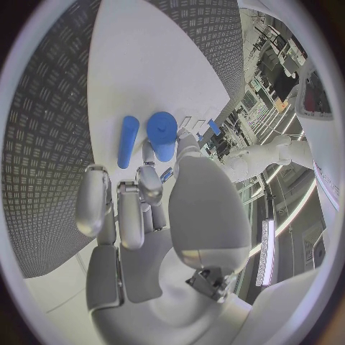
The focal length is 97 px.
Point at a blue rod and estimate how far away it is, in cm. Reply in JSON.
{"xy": [127, 141], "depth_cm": 8.5}
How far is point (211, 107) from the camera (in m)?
0.207
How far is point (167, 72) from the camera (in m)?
0.069
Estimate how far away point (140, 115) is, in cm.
8.8
